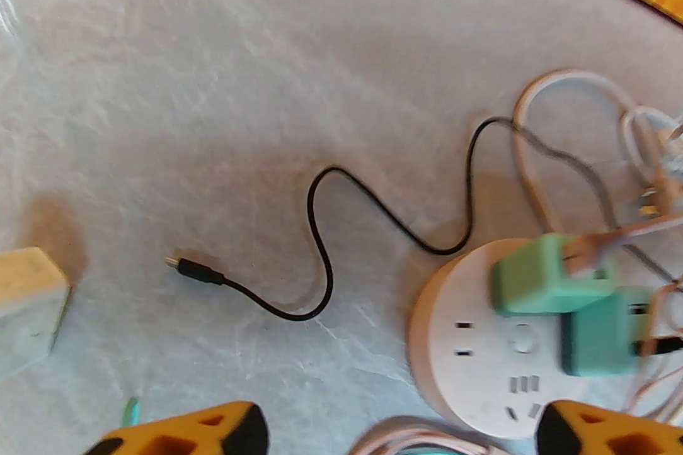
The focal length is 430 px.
end effector lateral offset to the round white socket at pixel column 479, row 350:
48 mm right
jaw tips to the round white socket at pixel column 479, row 350 forward along the gripper's pointing direction:
70 mm
